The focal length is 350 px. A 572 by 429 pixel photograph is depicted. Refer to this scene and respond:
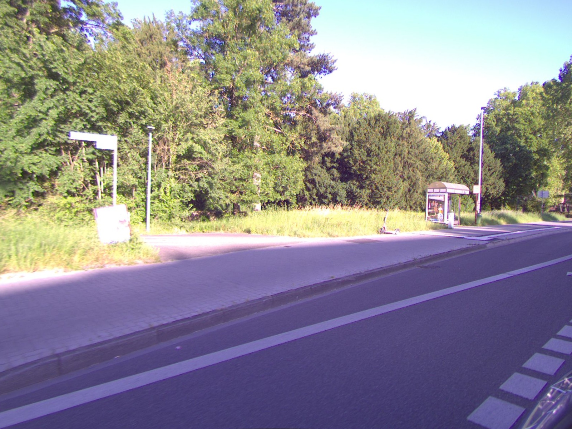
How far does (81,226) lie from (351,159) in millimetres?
46887

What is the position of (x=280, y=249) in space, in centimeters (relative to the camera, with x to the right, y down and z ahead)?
(-15, 99, 1044)

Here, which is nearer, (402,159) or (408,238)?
(408,238)

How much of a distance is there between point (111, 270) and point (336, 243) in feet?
24.5

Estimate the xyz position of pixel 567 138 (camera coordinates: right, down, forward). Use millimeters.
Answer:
(47801, -12410, 61500)

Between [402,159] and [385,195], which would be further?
[402,159]

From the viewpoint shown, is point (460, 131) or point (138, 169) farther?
point (460, 131)

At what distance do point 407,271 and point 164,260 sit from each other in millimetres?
5714

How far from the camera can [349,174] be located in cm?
5578

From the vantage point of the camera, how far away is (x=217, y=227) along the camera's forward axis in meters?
18.8

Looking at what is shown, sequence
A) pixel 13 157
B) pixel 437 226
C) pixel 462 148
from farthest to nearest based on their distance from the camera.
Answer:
pixel 462 148 > pixel 437 226 > pixel 13 157

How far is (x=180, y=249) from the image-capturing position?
975 cm

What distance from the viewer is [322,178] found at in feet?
181

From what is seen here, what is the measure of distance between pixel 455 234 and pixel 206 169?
41.7ft

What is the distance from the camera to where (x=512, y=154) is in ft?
236

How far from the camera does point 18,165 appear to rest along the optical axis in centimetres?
1381

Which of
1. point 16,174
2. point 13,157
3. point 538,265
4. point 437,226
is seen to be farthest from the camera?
point 437,226

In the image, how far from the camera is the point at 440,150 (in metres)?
60.8

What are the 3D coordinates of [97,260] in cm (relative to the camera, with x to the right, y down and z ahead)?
(-398, 93, 738)

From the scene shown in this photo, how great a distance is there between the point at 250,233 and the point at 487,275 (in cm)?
935

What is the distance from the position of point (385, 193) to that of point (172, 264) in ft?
146

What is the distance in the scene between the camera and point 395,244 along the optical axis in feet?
41.7

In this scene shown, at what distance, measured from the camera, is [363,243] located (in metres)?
12.4
